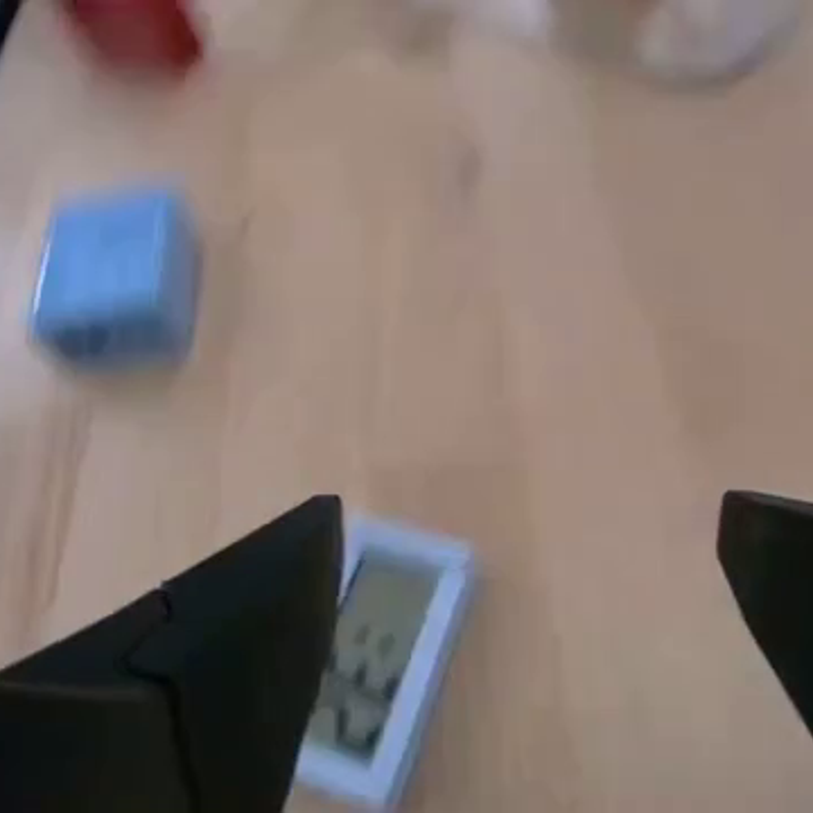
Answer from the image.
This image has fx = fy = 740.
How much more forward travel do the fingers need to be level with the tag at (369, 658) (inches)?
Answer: About 2.0 inches
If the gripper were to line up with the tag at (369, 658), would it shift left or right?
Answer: Left
